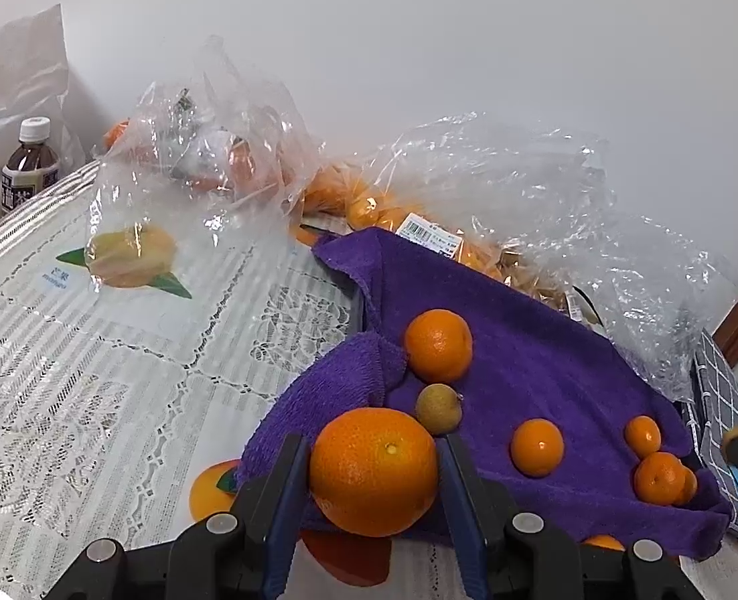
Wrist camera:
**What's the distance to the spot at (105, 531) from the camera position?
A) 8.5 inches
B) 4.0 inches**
B)

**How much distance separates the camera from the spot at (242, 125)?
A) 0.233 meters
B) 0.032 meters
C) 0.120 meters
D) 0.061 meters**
A)

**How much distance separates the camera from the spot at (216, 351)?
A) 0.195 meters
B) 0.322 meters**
A)

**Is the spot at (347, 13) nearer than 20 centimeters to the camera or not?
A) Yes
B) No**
B)

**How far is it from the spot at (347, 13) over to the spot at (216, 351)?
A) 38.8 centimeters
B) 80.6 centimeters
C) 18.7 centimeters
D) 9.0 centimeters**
A)

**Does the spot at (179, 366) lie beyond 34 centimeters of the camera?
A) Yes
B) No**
B)

